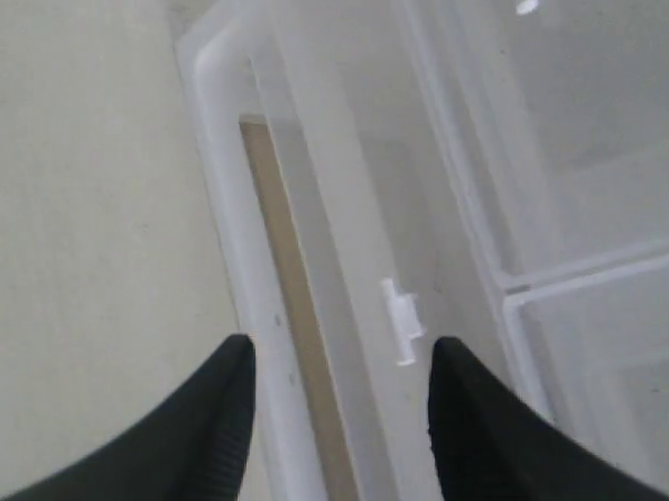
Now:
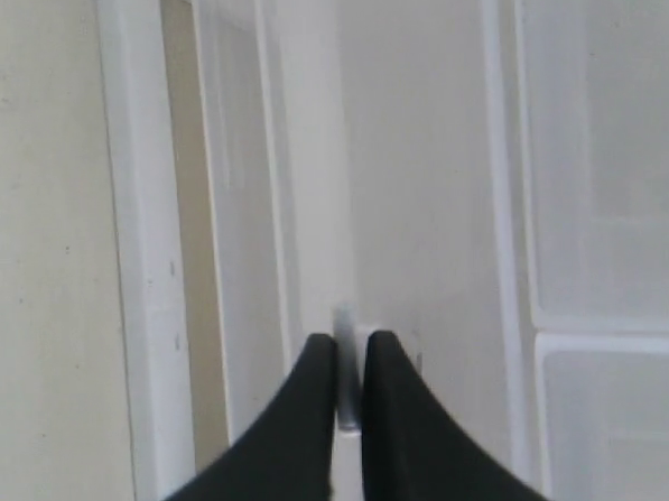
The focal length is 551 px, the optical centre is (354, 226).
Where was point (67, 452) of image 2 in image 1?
hidden
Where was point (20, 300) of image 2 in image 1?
[147, 371]
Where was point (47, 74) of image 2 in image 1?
[144, 216]
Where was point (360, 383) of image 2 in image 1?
on the gripper
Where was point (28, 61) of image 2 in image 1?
[130, 211]
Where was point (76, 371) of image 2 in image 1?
hidden
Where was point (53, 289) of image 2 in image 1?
[170, 361]
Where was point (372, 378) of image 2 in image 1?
on the gripper
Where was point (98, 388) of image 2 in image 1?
hidden
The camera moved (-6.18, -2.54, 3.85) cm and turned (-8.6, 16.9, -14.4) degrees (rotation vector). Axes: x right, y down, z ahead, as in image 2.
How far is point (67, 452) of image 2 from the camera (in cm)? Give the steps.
Same point in image 1: hidden, so can't triangulate
Estimated depth: about 17.3 cm
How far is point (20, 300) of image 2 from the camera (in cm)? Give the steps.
Same point in image 1: (147, 371)
Lens distortion: small
With the camera's turn undone = (147, 371) rotated by (8.6, -16.9, 14.4) degrees = (-85, 217)
Disparity in x = -85 - 20 = -105 px
Pixels from centre = -85 - 354 = -439 px
Depth = (focal length * move right - pixels from centre * move ahead) / disparity = (551 * (-6.18) - (-439) * 3.85) / (-105) = (-3405.18 - (-1690.15)) / (-105) = -1715.03 / (-105) = 16.3 cm
